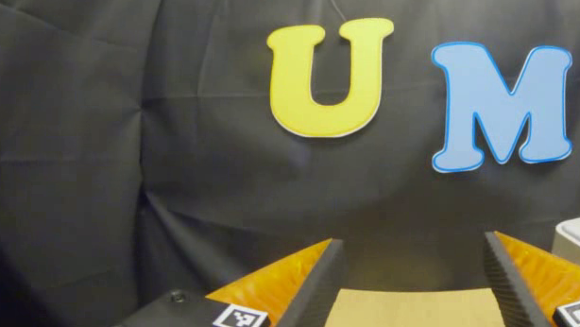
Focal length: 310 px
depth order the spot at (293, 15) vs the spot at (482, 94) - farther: the spot at (293, 15)
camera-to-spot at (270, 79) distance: 68.8 centimetres
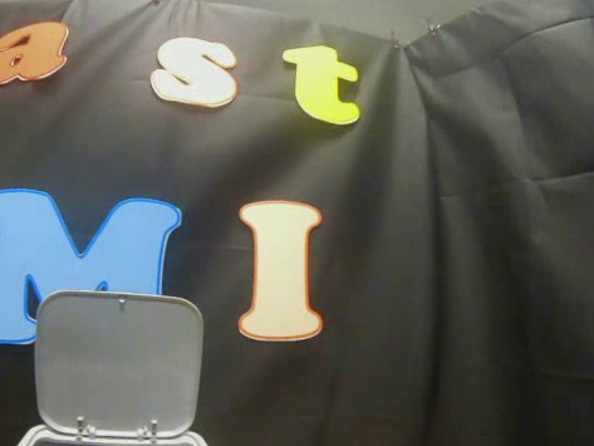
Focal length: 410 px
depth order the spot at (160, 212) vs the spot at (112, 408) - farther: the spot at (160, 212)
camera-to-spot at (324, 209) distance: 81.3 centimetres
